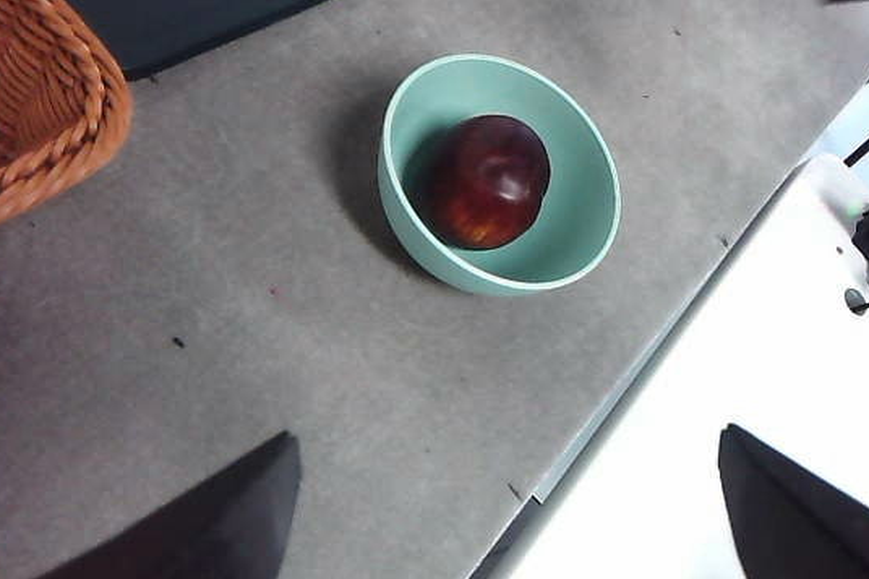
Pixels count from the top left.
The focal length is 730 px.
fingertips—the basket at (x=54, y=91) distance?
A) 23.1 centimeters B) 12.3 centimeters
A
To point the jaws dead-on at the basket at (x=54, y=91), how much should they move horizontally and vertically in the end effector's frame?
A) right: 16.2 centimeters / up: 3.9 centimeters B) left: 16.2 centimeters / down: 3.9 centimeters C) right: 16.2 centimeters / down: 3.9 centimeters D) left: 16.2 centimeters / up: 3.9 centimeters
D
